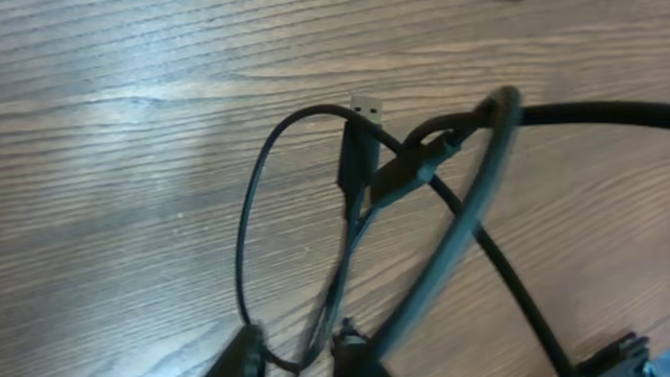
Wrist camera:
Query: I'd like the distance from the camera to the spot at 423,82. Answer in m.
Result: 0.378
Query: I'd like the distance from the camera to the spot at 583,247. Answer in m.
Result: 0.515
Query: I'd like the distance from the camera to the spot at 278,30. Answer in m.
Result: 0.310
